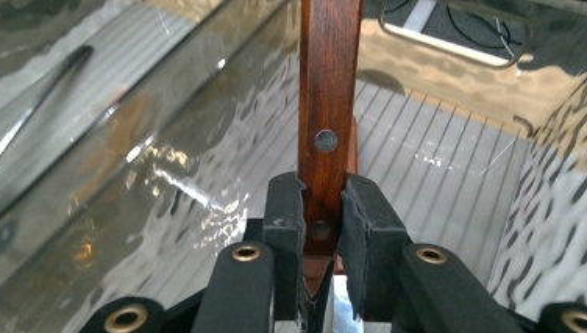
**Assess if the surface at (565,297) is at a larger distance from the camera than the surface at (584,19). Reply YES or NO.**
NO

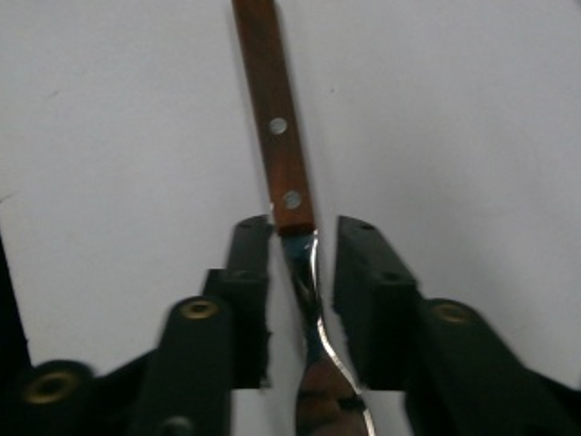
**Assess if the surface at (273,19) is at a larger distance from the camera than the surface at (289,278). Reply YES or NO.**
YES

